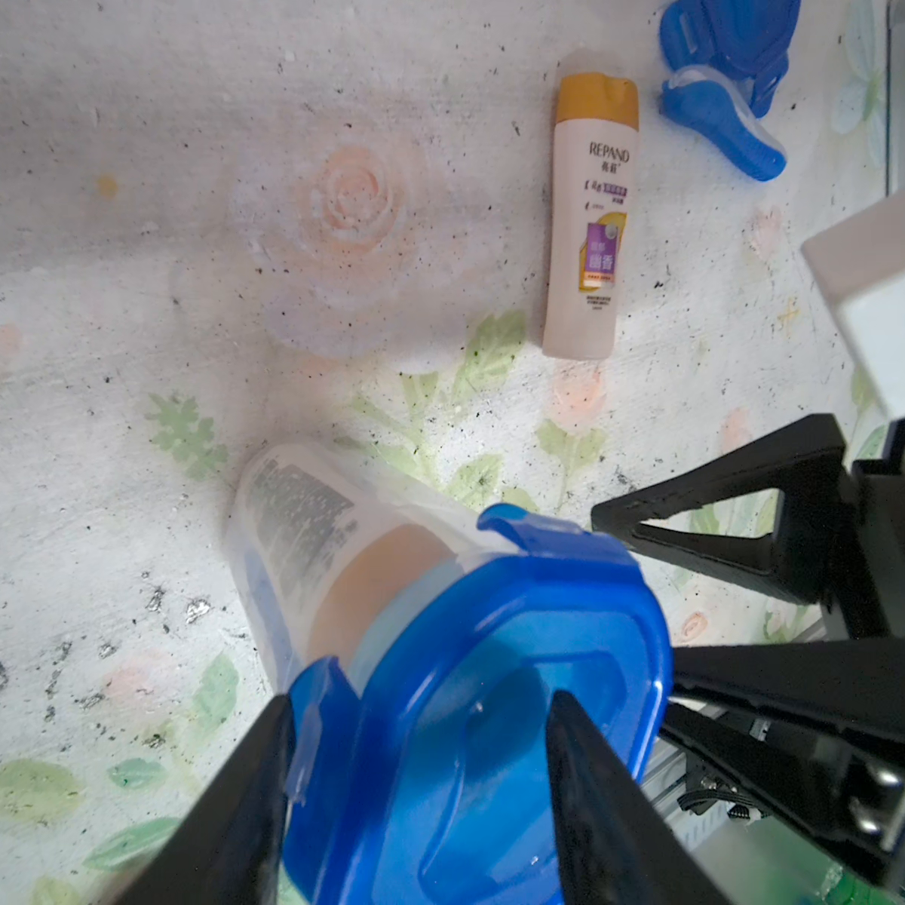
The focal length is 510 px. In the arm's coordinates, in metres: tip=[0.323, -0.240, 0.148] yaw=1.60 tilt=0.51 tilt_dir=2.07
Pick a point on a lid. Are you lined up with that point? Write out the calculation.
Lid: at (470, 719)
Where the gripper would land: (426, 725)
Gap right in the image ≈ 0.005 m
Gap up in the image ≈ 0.005 m
Image right, in the arm's axes = (cos(yaw), sin(yaw)) = (cos(1.60), sin(1.60)) = (-0.029, 1.000)
Image up, in the arm's axes = (-sin(yaw), cos(yaw)) = (-1.000, -0.029)
Move = gap right × image right + gap up × image up = 0.005 × (-0.029, 1.000) + 0.005 × (-1.000, -0.029) = (-0.005, 0.005) m
New position = tip + move = (0.323, -0.240) + (-0.005, 0.005) = (0.318, -0.235) m
Distance to move = √((-0.005)² + 0.005²) = 0.007 m
Lined up (within 0.02 m)? 0.007 < 0.02, so yes
